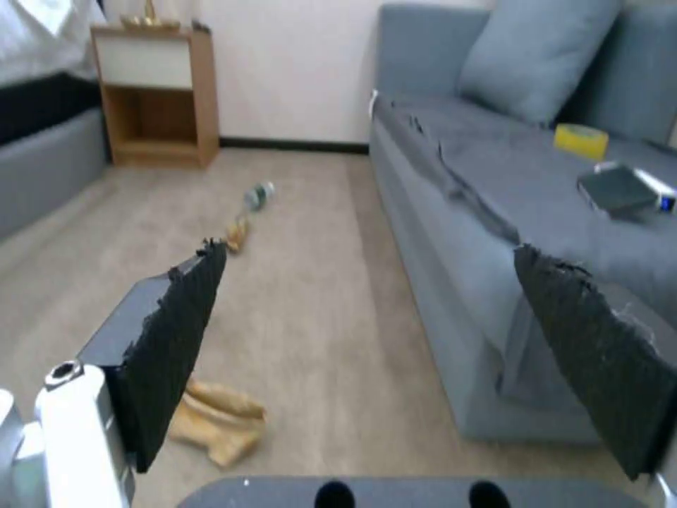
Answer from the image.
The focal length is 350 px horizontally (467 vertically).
Is the paper bag at pixel (216, 420) at a shallower depth than the spot at pixel (367, 178)? (Y/N)
Y
The spot at pixel (629, 109) is further than the spot at pixel (605, 339) by how much?
0.937 m
I'm trying to figure out if the spot at pixel (267, 41) or the spot at pixel (289, 336) is closer to the camera. Which?
the spot at pixel (289, 336)
Does the spot at pixel (276, 120) or the spot at pixel (308, 406) sit farther from the camera?
the spot at pixel (276, 120)
